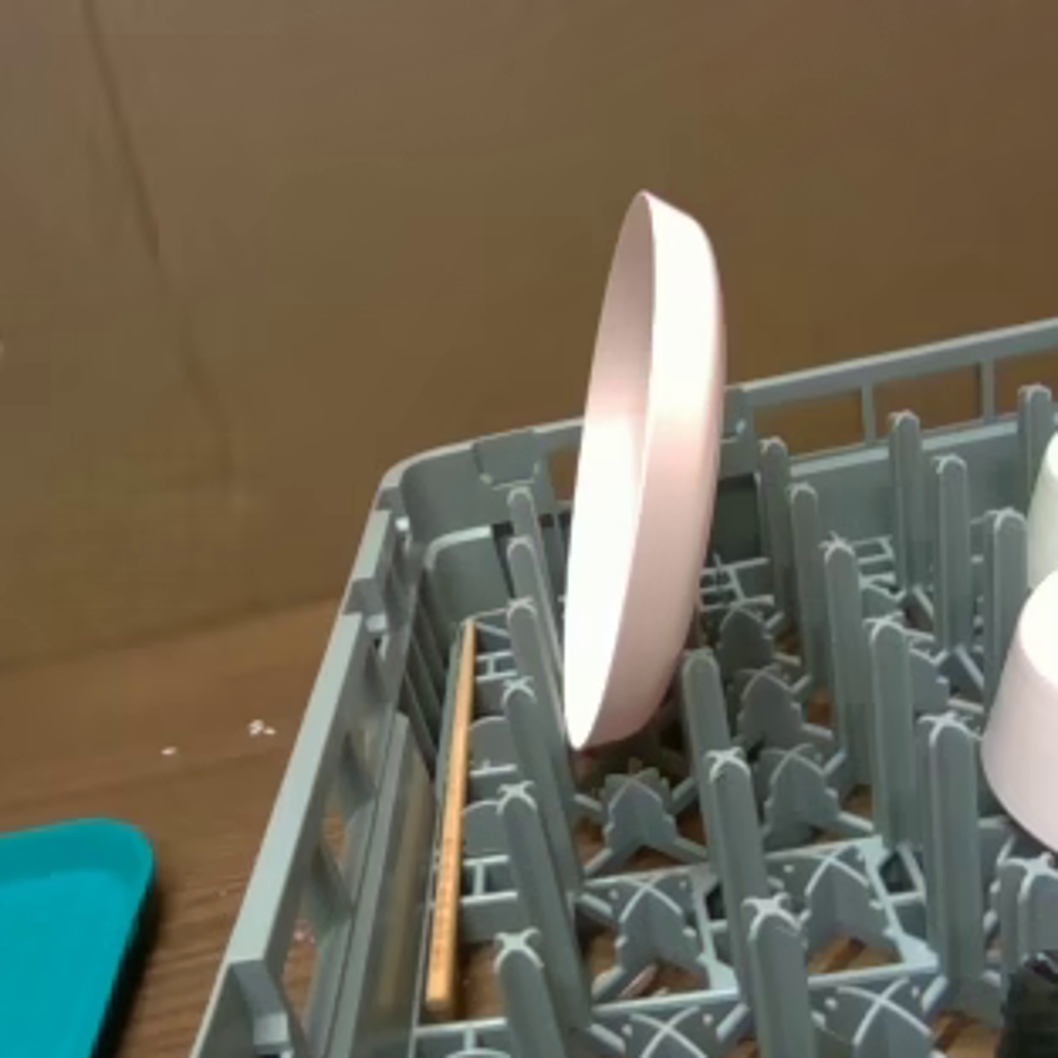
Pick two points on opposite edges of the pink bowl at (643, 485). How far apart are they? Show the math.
Actual span ≈ 15.6 cm
Opposite edges: (617, 739), (675, 212)
Span in the image = √((675 - 617)² + (739 - 212)²) = 530 px
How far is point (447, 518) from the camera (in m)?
0.52
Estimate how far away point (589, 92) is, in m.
0.53
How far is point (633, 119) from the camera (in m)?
0.53
